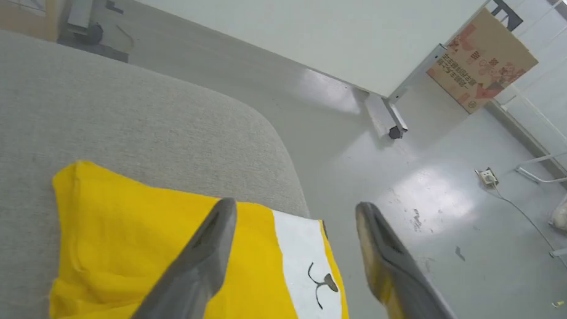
| point <542, 313> depth estimate (centimeters) | 127.3 |
| viewer distance to the glossy floor at <444, 219> (centimeters) | 129.6 |
| the garment at <135, 279> camera distance (centimeters) | 16.1 |
| sensor-to-point <103, 60> distance (centimeters) | 30.3 |
| camera depth of point <426, 227> (centimeters) | 118.4 |
| range the glossy floor at <444, 219> to the garment at <135, 279> (centimeters) | 138.8 |
| front-most of point <372, 47>, point <72, 198> | point <72, 198> |
